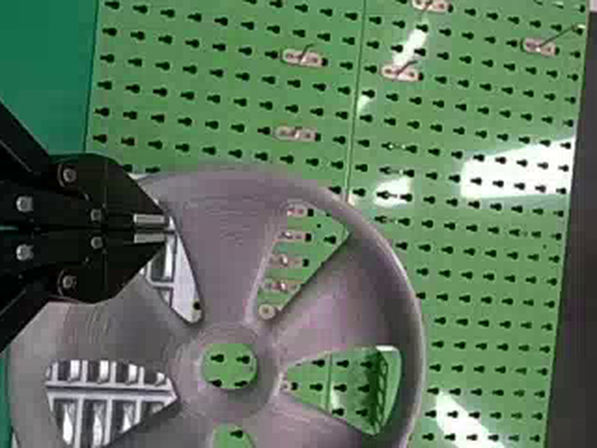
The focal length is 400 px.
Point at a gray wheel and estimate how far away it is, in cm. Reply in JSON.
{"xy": [353, 308], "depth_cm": 32.0}
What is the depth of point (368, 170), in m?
0.813
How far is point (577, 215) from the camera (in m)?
0.942
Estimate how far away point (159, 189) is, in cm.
27.8
